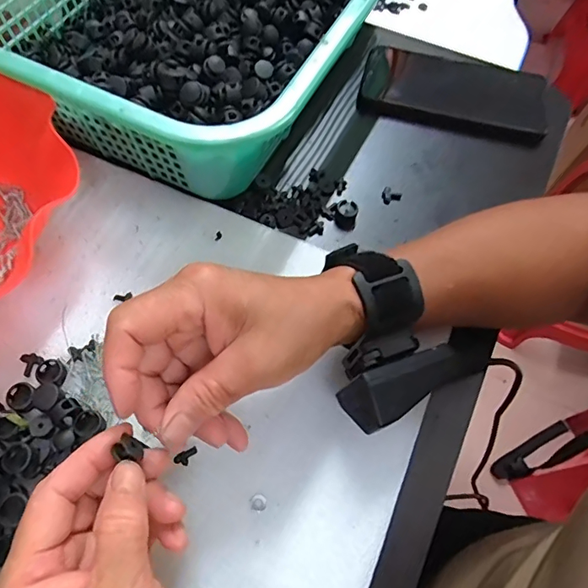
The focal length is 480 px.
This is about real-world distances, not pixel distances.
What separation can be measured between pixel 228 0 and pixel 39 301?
12.10 inches

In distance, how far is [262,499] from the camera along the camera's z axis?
274 millimetres

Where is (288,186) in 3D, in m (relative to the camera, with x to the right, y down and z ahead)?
(-0.006, -0.086, 0.391)

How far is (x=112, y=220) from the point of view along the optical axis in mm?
351

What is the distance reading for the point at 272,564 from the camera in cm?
25.9

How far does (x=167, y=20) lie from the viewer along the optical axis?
0.40m

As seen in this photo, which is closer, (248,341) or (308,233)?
(248,341)

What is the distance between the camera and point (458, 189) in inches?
16.27

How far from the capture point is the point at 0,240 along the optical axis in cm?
32.8

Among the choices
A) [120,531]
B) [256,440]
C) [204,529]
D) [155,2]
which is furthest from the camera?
[155,2]

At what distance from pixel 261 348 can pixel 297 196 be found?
19.9 centimetres

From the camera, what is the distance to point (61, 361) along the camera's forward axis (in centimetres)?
29.4

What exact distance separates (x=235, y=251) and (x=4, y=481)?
0.670ft

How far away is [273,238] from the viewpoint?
14.12 inches

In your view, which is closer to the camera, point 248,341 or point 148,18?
point 248,341

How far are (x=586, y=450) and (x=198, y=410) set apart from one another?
961 mm

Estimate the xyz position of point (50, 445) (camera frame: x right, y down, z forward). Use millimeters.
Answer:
(-142, 88, 266)

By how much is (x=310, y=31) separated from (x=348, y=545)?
38.8 centimetres

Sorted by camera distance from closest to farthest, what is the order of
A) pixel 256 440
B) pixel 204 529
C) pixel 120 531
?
pixel 120 531
pixel 204 529
pixel 256 440

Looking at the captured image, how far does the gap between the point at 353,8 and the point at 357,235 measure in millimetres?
160

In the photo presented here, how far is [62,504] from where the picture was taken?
0.637ft

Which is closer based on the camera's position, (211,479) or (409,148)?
(211,479)

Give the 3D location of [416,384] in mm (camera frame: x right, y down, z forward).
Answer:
(67, 51, 275)
